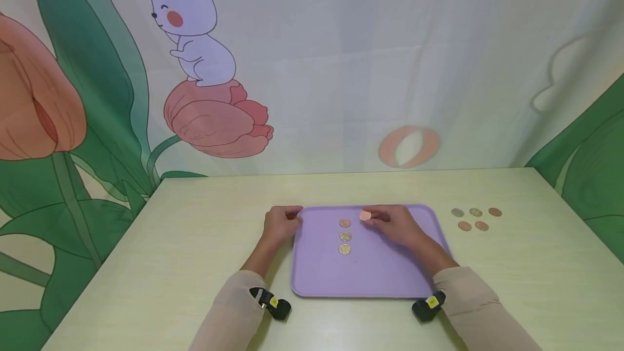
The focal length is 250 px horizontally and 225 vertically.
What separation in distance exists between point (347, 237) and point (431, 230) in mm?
172

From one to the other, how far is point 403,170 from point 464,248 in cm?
25.5

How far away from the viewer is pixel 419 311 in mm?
398

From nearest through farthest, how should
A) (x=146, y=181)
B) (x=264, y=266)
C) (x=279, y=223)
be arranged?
1. (x=264, y=266)
2. (x=279, y=223)
3. (x=146, y=181)

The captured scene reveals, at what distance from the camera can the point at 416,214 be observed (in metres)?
0.55

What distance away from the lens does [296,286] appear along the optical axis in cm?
46.5

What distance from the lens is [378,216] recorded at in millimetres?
521

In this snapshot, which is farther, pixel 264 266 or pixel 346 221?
pixel 346 221

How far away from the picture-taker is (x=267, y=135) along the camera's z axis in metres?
0.60

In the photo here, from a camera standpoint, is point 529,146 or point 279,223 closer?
point 279,223

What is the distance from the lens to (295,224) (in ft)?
1.68

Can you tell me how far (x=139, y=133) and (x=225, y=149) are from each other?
209 mm

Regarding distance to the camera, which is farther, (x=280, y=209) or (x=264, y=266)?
(x=280, y=209)

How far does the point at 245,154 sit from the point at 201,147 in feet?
0.37

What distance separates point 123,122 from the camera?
22.95 inches

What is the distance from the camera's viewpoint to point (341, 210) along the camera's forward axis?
58.5 centimetres

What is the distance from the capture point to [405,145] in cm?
60.7

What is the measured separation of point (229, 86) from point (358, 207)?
40.3 cm

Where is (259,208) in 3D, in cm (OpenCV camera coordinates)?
(-13.1, 8.8, 62.8)

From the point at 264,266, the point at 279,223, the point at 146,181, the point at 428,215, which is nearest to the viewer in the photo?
the point at 264,266

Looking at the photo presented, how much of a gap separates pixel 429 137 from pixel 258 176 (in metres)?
0.44

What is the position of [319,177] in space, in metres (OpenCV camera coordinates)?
(0.019, 0.004, 0.632)

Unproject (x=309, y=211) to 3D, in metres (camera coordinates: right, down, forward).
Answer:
(-0.006, 0.092, 0.584)
